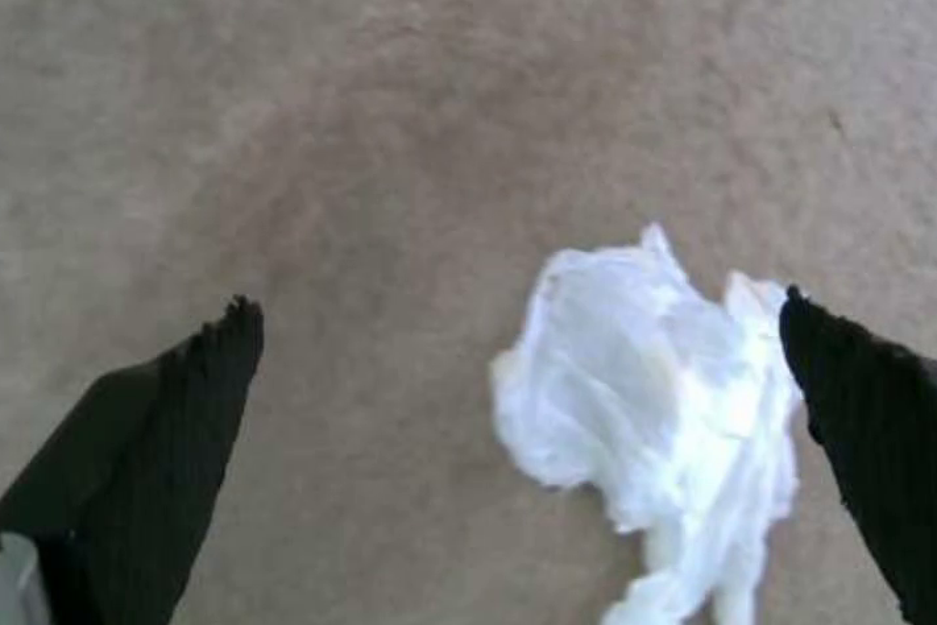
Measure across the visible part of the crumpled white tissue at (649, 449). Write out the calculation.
Physical size ~ 8.3 cm
Edges: (526, 474), (793, 421)
Size in pixels = sqrt((793 - 526)**2 + (474 - 421)**2) = 272 px
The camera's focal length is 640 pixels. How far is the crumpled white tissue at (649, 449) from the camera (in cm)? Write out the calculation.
Depth = focal length * physical size / size in pixels = 640 * 8.3 / 272 = 19.5 cm
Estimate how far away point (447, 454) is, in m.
0.21
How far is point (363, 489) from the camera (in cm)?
21.1
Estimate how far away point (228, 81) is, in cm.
25.1
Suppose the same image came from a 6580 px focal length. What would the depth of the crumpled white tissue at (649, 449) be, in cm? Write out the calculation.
Depth = focal length * physical size / size in pixels = 6580 * 8.3 / 272 = 200.8 cm
